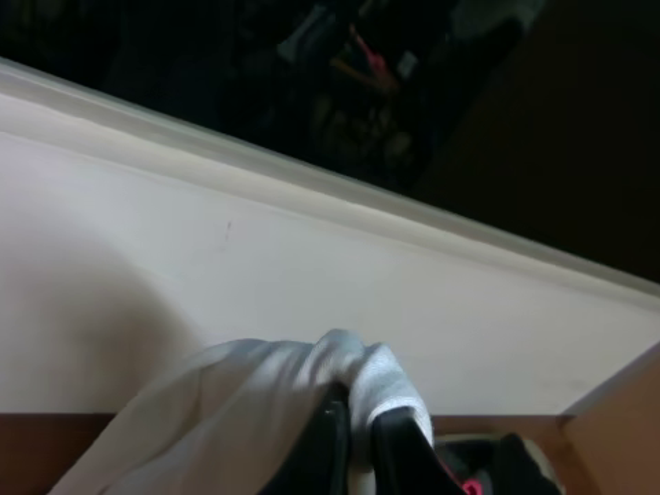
Give the 3D distance separating the surface at (128, 106) and the surface at (549, 431). Answer in centimetres.
101.2
Give the 3D distance separating the surface at (596, 112) and the surface at (484, 425). Answer in centimetres.
62.5
Give the 3D distance separating the surface at (365, 178) and the surface at (635, 131). Answer in centimetres.
36.3
Order the surface at (365, 178) and the surface at (549, 431) by distance to the camera: which is closest?
surface at (365, 178)
Depth reading at the surface at (635, 131)? Answer in centimetres.
53.3
Please tell me whether the surface at (580, 164) or the surface at (484, 425) is farther from the camera.
surface at (484, 425)
Say which is more distant from the camera: the surface at (128, 106) or the surface at (596, 112).
surface at (596, 112)
